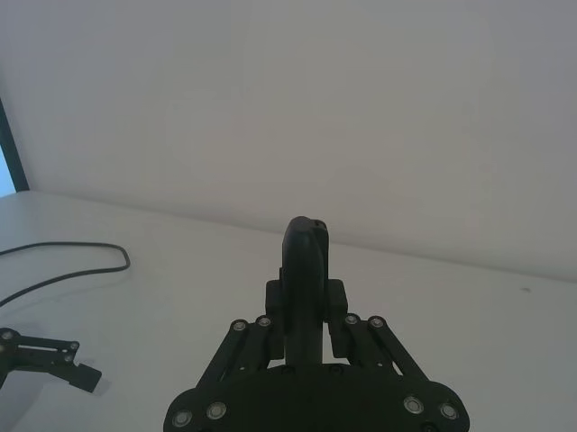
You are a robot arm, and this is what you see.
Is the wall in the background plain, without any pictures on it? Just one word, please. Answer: Yes
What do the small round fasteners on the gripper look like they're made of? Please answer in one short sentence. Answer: They look like they're made of metal.
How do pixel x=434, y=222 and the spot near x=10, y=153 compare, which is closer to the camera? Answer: Pixel x=434, y=222
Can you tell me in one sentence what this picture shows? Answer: A black robot gripper points out over a pale, mostly empty surface with a plain wall behind it, while a dark cable and part of another black mechanical device sit on the left.
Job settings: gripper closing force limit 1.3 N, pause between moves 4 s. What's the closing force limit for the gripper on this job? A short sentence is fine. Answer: The gripper's closing force limit is 1.3 N.
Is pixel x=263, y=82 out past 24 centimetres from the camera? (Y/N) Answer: Y
